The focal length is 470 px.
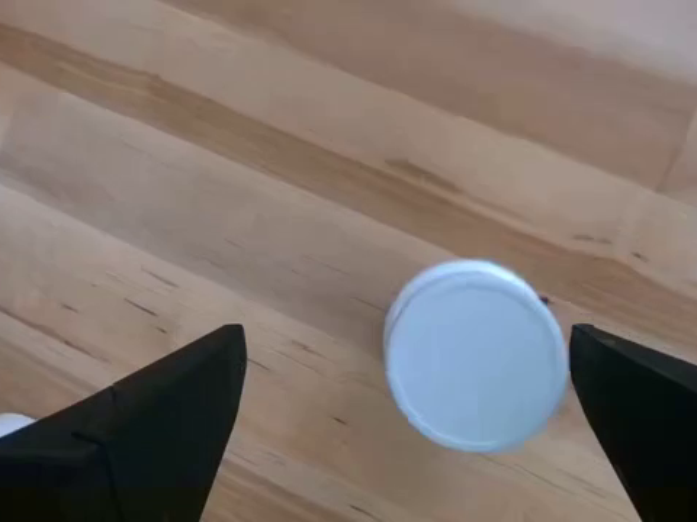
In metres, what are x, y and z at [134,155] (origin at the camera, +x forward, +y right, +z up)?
(0.179, -0.080, 0.039)

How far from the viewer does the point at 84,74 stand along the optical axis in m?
0.182

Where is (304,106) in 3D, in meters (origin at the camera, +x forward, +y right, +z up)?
(0.167, -0.015, 0.055)

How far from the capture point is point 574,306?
15.2cm

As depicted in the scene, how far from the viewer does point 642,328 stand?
14.8 centimetres

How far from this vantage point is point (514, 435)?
0.289ft

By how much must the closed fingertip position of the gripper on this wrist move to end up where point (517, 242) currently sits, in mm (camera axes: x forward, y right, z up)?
(46, 41, 25)

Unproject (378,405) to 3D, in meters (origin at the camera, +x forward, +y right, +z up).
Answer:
(0.164, 0.011, -0.050)

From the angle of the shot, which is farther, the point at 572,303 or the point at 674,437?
the point at 572,303

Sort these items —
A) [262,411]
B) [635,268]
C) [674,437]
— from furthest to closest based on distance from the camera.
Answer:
[262,411] → [635,268] → [674,437]

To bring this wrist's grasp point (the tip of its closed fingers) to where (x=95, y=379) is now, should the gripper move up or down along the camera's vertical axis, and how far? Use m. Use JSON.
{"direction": "down", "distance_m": 0.027}

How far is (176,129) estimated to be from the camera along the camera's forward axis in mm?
176

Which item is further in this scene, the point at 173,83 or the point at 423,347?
the point at 173,83

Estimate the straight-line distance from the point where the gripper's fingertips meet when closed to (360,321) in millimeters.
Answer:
57

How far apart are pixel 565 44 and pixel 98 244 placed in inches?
7.13

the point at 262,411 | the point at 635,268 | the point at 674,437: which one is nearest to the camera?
the point at 674,437

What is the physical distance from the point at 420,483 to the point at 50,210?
17.1 cm

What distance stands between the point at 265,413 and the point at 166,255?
0.225 ft

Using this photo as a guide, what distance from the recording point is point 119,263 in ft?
0.593

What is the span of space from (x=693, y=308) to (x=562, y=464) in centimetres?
6.6

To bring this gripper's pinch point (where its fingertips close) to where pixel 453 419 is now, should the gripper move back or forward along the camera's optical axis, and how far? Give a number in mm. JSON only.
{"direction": "back", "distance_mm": 18}

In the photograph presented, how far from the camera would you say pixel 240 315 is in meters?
0.173

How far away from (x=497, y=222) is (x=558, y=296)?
3.2cm

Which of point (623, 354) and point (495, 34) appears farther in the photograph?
point (495, 34)

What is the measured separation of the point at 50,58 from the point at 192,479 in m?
0.178

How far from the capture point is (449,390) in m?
0.090

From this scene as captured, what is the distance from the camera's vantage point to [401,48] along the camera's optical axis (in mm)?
161
